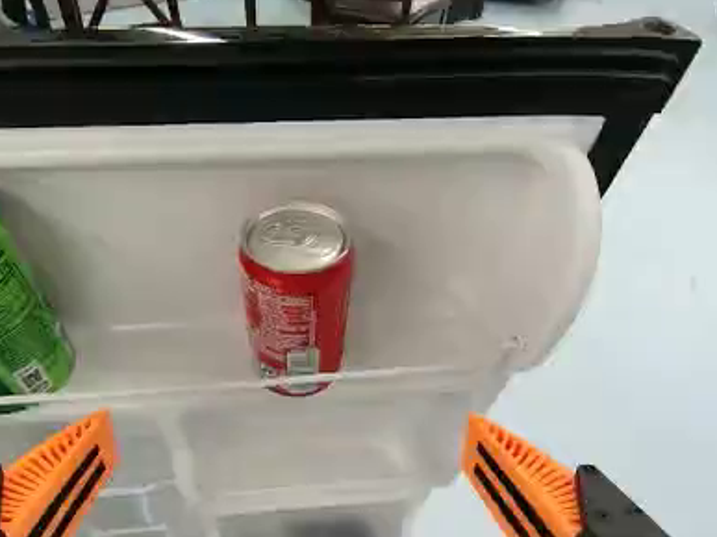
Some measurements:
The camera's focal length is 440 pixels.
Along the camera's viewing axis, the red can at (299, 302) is 8.0 inches out.
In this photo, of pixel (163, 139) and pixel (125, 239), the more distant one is pixel (125, 239).
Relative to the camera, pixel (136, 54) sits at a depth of 7.0 inches.
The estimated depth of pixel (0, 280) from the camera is 7.2 inches.
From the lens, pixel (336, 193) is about 9.4 inches away.
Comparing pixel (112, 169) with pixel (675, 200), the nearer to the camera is pixel (112, 169).
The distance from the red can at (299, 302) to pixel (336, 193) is 2.6 inches.
